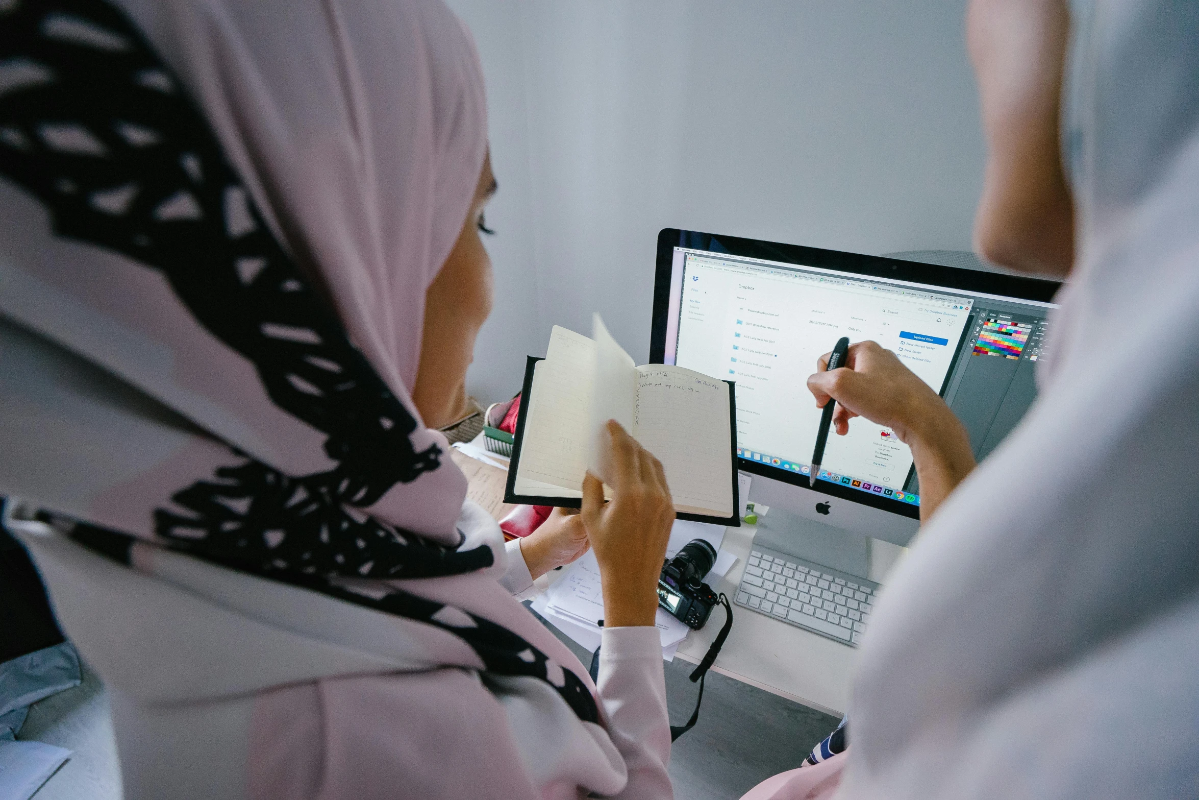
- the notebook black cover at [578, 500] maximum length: 0.25 m
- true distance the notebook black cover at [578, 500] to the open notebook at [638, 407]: 0.14 m
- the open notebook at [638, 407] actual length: 0.25 m
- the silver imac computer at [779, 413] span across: 0.48 m
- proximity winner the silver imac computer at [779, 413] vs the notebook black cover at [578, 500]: The notebook black cover
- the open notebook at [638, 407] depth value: 0.69 m
